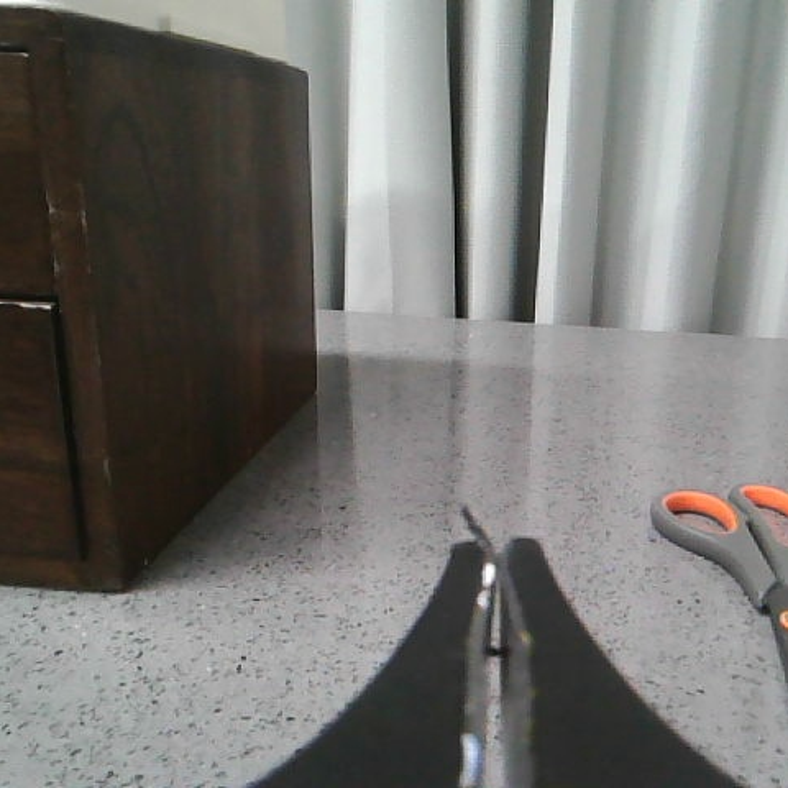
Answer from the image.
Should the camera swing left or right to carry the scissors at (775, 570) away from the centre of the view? Left.
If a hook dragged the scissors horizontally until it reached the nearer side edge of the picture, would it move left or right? Right.
